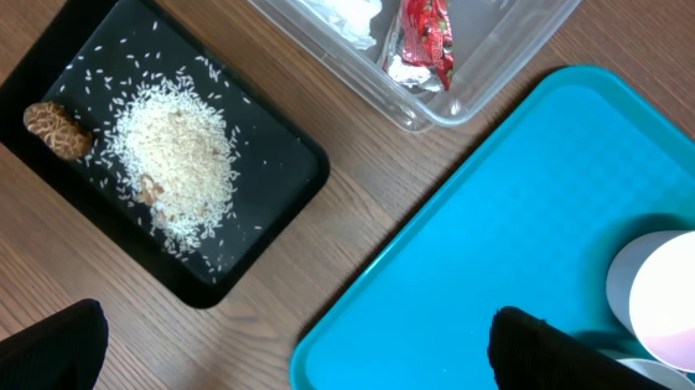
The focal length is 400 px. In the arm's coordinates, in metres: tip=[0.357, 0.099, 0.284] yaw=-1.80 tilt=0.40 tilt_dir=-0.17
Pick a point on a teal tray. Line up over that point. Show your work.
Teal tray: at (575, 181)
Spot straight below the gripper: (306, 198)
Offset right in the image ≈ 0.249 m
Offset up in the image ≈ 0.019 m
Image right, in the arm's axes = (cos(yaw), sin(yaw)) = (cos(-1.80), sin(-1.80)) = (-0.227, -0.974)
Image up, in the arm's axes = (-sin(yaw), cos(yaw)) = (0.974, -0.227)
Move = offset right * image right + offset up * image up = 0.249 * (-0.227, -0.974) + 0.019 * (0.974, -0.227) = (-0.038, -0.247) m
Target = tip + move = (0.357, 0.099) + (-0.038, -0.247) = (0.319, -0.148) m
Distance to move = sqrt((-0.038)^2 + (-0.247)^2) = 0.250 m
Lined up to begin with (within 0.02 m)? 0.250 >= 0.02, so no
